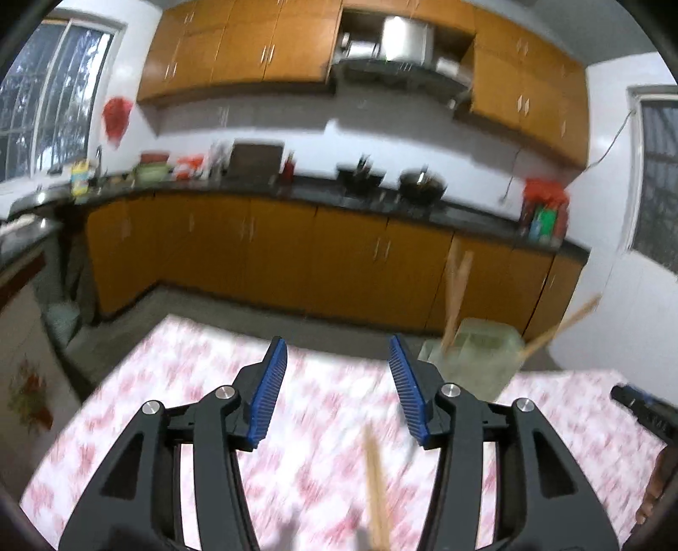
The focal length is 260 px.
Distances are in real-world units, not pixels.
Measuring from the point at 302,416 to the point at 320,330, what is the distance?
49.94 inches

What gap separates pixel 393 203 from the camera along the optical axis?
4.801 ft

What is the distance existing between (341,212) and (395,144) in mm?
809

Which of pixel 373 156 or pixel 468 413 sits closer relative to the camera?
pixel 468 413

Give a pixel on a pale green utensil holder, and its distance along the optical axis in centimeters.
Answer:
(475, 356), 25.5 centimeters

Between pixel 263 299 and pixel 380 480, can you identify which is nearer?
pixel 380 480

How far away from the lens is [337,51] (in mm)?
1289

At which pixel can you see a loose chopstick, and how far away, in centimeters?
(377, 488), 22.3 centimeters

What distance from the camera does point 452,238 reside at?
1350 mm

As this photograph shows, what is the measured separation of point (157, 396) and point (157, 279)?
175.0 centimetres

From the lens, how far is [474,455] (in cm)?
5.0

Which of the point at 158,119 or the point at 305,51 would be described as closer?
the point at 305,51

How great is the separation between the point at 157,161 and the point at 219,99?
0.72 m

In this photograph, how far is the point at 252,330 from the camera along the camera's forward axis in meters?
1.46

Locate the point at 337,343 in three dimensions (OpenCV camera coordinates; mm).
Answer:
(-2, 395, 1482)

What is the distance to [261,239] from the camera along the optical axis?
145.0 centimetres

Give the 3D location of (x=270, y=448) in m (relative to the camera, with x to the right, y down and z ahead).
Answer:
(-0.082, 0.209, 0.258)

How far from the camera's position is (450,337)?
236 millimetres

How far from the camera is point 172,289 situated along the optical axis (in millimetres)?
1680
